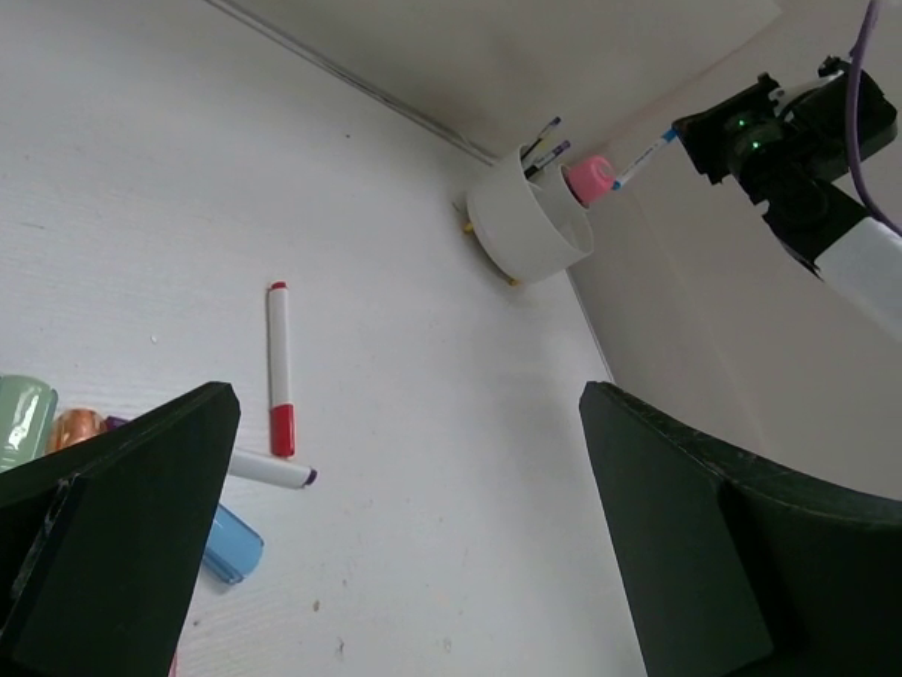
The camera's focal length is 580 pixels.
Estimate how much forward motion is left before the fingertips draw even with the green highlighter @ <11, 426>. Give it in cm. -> 3.7 centimetres
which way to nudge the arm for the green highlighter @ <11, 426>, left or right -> left
